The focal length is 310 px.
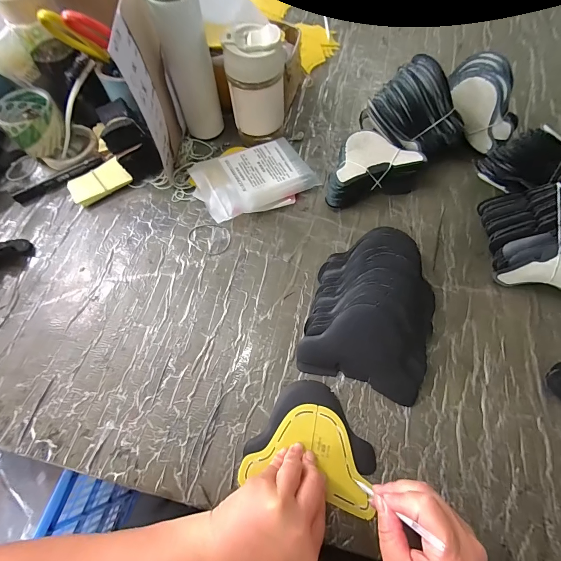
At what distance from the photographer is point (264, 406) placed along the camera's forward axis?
0.352 meters

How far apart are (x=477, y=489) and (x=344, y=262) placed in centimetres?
27.5

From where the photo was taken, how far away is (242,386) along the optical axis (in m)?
0.363

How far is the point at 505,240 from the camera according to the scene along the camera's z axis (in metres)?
0.401

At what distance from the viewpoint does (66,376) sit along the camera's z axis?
0.373m

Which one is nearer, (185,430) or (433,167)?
(185,430)

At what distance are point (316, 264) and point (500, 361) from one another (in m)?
0.250

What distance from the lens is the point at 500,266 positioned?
39.4cm

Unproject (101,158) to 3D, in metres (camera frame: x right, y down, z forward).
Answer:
(-0.303, -0.205, 0.519)

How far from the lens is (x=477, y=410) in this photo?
0.341 metres

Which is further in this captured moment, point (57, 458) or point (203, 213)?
point (203, 213)

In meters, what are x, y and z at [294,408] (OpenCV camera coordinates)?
(0.015, 0.145, 0.347)

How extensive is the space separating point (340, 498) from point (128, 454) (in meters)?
0.228

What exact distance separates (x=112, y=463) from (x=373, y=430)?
0.933ft

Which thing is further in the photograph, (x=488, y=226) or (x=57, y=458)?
(x=488, y=226)

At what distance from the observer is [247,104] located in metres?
0.457

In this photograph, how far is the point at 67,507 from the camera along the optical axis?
1.699 ft

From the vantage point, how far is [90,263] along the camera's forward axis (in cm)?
44.2

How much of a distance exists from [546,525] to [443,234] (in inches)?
13.22

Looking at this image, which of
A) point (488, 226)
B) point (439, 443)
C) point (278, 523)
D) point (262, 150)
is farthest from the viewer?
point (262, 150)

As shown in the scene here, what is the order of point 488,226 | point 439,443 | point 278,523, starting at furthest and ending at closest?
point 488,226 > point 439,443 > point 278,523

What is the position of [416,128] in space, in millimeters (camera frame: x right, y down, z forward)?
(198, -222, 447)

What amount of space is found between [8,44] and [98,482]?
74.2 cm
